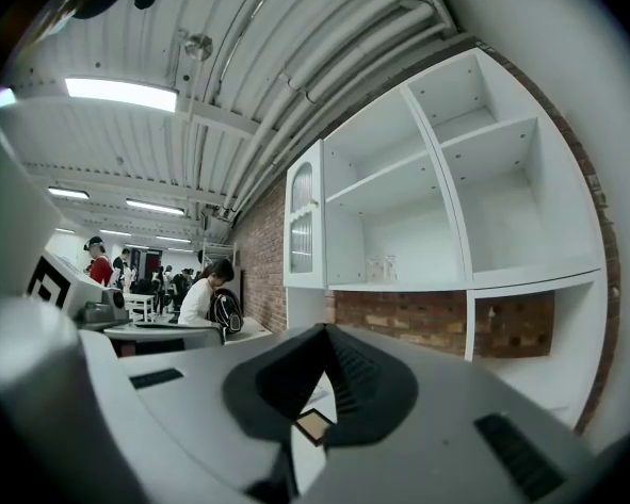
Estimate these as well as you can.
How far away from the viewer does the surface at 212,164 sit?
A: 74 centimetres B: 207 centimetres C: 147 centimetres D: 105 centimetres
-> B
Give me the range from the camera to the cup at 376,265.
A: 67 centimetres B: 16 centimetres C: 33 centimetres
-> A
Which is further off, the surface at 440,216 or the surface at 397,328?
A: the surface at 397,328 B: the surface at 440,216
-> A
